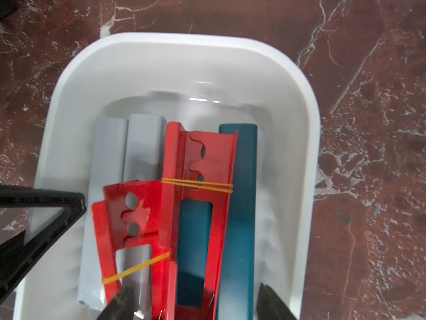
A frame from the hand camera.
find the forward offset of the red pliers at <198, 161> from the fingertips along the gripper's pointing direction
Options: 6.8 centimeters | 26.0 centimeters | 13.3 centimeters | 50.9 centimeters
6.8 centimeters

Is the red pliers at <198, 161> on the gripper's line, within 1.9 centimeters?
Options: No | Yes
No

